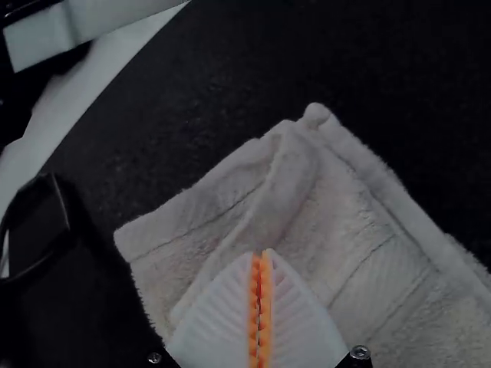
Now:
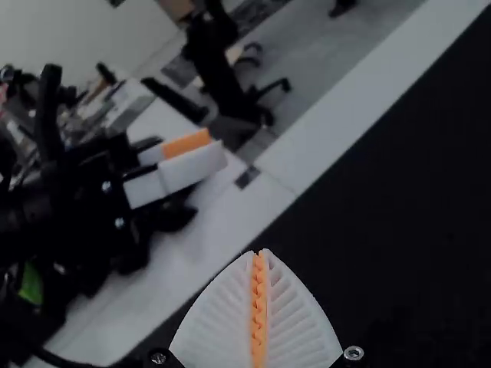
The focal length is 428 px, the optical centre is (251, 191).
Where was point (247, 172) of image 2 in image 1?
out of view
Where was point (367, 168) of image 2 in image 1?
out of view
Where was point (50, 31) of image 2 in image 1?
out of view
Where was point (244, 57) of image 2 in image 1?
out of view
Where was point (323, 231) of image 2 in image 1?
out of view
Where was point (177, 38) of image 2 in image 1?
out of view
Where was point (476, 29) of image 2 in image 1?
out of view
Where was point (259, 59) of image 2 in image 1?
out of view
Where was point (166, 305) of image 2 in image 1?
[94, 92]
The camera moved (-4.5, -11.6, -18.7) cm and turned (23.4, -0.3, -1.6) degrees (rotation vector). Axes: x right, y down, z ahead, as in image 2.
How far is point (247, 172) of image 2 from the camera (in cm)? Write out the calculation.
Match in image 1: out of view, so can't triangulate
Depth: about 79.6 cm
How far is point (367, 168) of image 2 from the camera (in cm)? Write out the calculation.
Match in image 1: out of view, so can't triangulate
Depth: about 58.1 cm
